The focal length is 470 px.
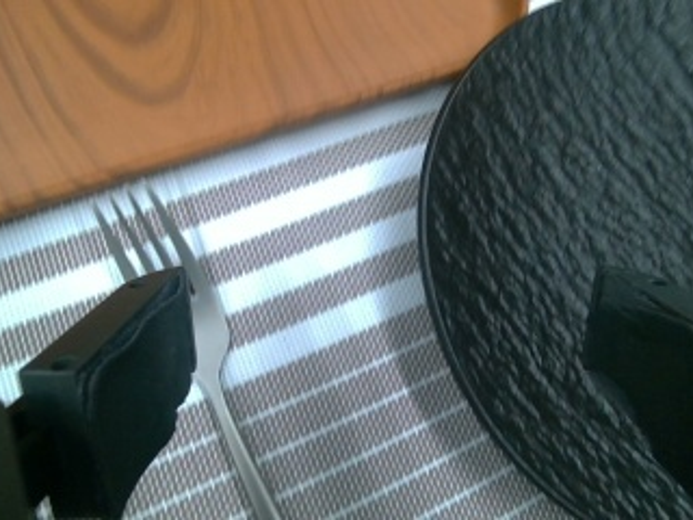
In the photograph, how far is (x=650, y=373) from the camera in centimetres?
7.8

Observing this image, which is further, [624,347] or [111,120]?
[111,120]

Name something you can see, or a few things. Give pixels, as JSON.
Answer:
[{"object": "fork", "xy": [204, 358]}]

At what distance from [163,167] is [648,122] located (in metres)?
0.187

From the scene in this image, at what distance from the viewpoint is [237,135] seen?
0.172m

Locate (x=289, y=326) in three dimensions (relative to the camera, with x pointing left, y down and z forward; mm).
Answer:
(20, 23, 162)

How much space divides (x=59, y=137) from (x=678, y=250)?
9.05 inches

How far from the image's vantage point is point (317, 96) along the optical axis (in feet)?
0.591

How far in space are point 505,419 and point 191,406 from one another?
0.099 meters

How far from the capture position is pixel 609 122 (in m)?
0.182

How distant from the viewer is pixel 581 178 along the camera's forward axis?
17.7cm

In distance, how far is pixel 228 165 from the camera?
0.171m

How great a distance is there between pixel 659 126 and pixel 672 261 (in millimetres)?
54

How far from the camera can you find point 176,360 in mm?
86

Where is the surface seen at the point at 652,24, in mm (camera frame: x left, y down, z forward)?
(-121, -93, 185)

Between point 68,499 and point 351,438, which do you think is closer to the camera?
point 68,499

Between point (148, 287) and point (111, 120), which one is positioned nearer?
point (148, 287)

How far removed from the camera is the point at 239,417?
0.153 metres
